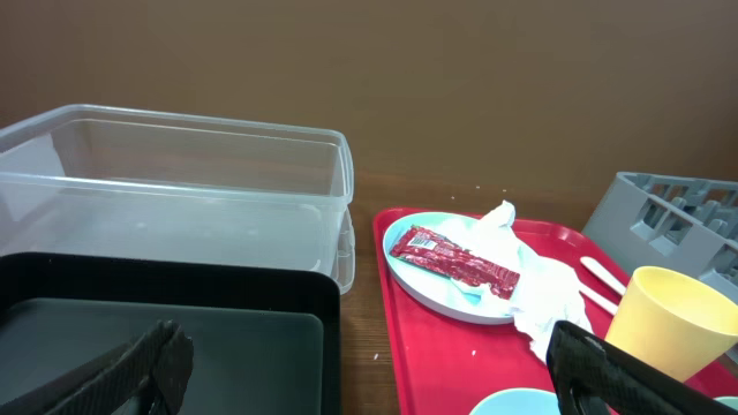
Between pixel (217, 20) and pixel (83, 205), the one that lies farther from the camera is pixel (217, 20).
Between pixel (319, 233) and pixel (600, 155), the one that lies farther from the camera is pixel (600, 155).
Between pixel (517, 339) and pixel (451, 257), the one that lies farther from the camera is pixel (451, 257).
